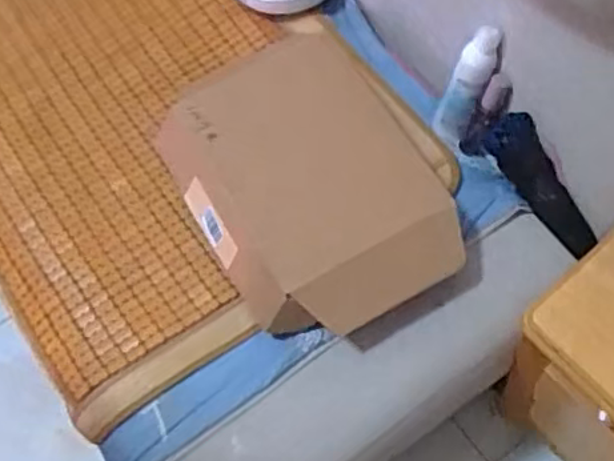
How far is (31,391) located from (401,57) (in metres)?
0.963

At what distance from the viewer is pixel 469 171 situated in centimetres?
112.7

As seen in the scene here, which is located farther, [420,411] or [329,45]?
[329,45]

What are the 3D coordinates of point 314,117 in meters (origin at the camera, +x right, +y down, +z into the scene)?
(0.013, -0.164, 1.101)

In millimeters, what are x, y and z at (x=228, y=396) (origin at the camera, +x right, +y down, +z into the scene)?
(-104, 221, 1002)

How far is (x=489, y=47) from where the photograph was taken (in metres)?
1.030

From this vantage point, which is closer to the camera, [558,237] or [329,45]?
[558,237]

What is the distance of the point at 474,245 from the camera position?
3.458 ft

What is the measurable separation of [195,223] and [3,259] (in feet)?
0.970

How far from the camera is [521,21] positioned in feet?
3.372

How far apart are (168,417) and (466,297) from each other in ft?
1.408

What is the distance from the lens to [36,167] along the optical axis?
4.032ft

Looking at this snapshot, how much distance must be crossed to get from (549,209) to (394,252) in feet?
0.770

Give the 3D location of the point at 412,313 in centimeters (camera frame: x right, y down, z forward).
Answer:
(14.3, 11.4, 100.2)

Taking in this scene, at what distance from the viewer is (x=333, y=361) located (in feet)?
3.282

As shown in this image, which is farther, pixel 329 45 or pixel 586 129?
pixel 329 45

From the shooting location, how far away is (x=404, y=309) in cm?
100.8

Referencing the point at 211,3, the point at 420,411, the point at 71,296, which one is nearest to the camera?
the point at 420,411

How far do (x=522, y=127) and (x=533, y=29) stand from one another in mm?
134

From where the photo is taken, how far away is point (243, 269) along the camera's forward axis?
105.5 cm

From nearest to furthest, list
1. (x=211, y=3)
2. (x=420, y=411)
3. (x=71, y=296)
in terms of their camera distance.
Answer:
1. (x=420, y=411)
2. (x=71, y=296)
3. (x=211, y=3)

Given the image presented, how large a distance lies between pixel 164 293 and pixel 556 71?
2.105 feet

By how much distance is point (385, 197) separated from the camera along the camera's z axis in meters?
1.028
